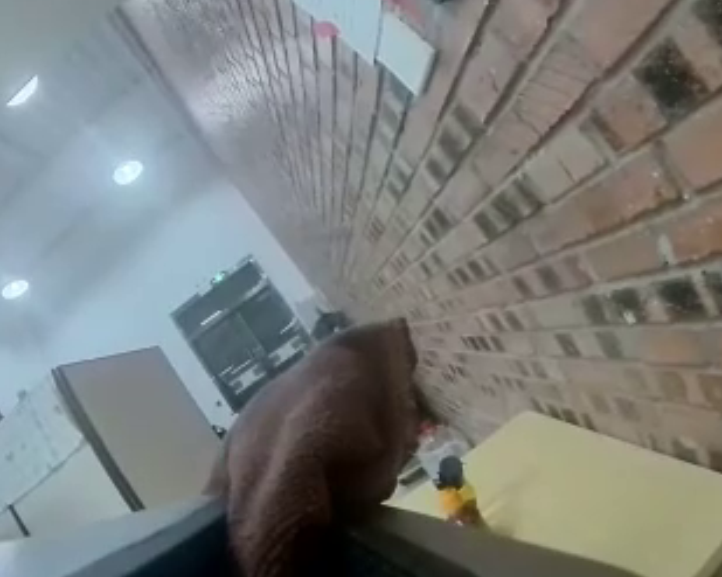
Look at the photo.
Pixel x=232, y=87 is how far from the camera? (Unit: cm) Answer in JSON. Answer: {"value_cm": 135.1}
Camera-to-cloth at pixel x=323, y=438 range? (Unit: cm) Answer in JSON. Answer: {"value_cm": 8.6}
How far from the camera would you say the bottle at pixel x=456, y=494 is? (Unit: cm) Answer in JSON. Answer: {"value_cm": 48.3}
